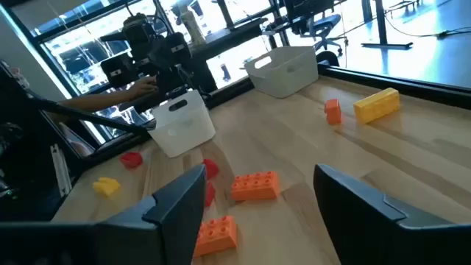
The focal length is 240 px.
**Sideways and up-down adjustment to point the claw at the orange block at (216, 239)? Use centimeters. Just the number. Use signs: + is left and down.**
(3.7, 15.3)

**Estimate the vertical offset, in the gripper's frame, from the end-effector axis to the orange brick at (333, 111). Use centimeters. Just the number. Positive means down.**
5.2

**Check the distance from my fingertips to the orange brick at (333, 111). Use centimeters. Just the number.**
33.6

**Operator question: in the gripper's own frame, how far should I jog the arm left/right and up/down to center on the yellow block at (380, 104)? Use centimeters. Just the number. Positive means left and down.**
(-20.6, 3.1)

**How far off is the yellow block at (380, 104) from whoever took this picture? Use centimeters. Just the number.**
36.7

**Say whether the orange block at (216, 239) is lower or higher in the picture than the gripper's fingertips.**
lower

